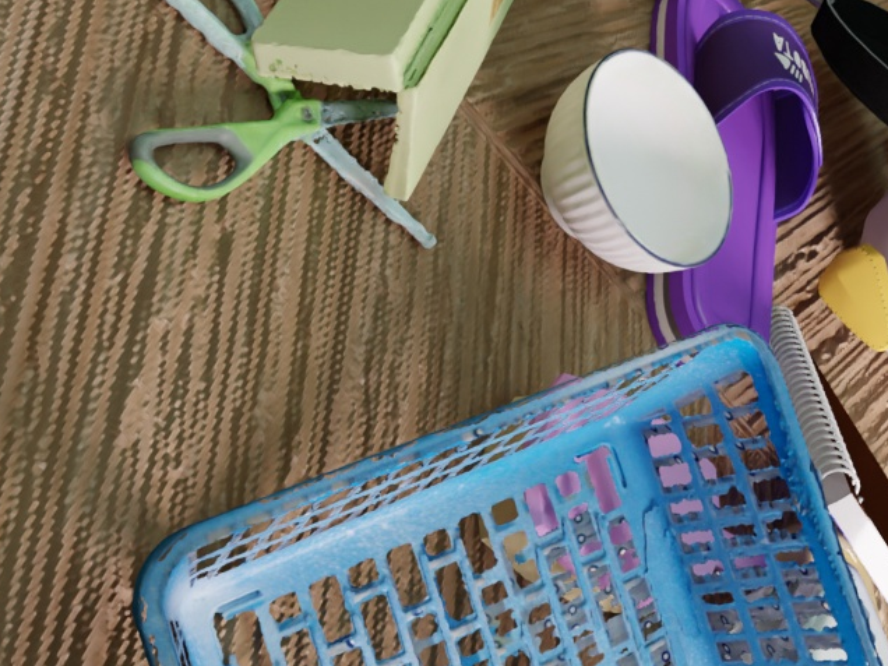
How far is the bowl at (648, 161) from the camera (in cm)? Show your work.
Edges: (636, 49), (636, 273)
Physical span parallel to the image plane ≈ 11.7 cm
Apparent span = 273 - 49 = 224 px
Focal length ≈ 1280 px
Depth = focal length * physical span / apparent span = 1280 * 11.7 / 224 = 66.9 cm
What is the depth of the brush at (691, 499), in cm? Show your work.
Edges: (490, 507), (808, 505)
Physical span parallel to the image plane ≈ 15.5 cm
Apparent span = sqrt((808 - 490)^2 + (507 - 505)^2) = 318 px
Depth = focal length * physical span / apparent span = 1280 * 15.5 / 318 = 62.4 cm
